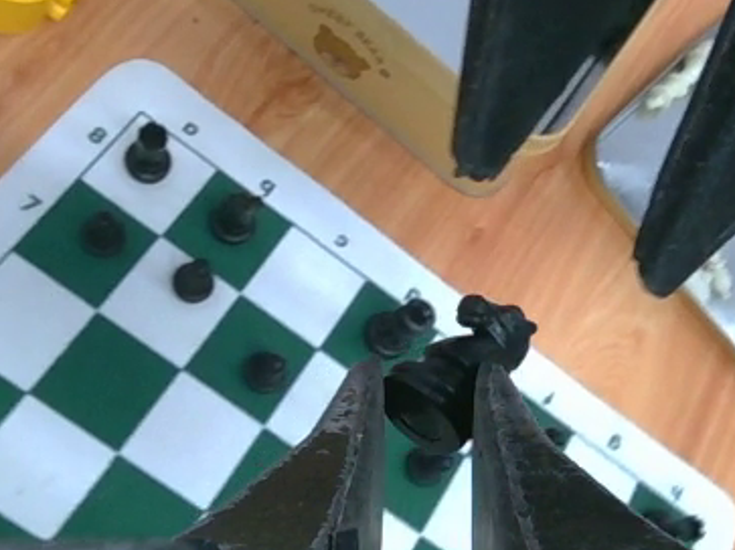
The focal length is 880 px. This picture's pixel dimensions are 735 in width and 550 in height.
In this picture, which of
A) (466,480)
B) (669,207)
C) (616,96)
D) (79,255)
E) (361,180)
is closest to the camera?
(669,207)

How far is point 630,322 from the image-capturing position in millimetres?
398

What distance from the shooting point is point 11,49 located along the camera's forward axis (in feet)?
1.135

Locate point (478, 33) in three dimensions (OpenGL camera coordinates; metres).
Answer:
(0.021, 0.045, -0.160)

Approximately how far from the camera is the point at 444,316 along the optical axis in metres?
0.369

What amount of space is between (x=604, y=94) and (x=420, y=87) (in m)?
0.127

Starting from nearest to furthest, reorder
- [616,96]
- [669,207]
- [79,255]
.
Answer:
[669,207] < [79,255] < [616,96]

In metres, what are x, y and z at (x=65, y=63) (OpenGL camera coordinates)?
(-0.116, 0.082, -0.351)

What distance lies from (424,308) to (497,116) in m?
0.195

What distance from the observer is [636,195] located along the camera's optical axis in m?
0.413

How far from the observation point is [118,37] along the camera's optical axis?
361 mm

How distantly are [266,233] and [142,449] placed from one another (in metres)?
0.096

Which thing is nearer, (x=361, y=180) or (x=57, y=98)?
(x=57, y=98)

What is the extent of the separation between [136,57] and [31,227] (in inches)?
3.27

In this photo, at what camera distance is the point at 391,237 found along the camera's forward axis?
0.373 m

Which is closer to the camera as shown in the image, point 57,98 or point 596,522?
point 596,522

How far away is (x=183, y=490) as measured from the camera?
0.318 metres

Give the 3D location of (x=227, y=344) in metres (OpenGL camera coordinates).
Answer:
(-0.052, -0.027, -0.338)

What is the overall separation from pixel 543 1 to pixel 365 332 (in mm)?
208

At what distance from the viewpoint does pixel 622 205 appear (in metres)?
0.408

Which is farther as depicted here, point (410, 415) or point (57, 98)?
point (57, 98)

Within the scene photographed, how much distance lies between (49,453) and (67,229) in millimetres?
82

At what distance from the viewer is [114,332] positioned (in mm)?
326
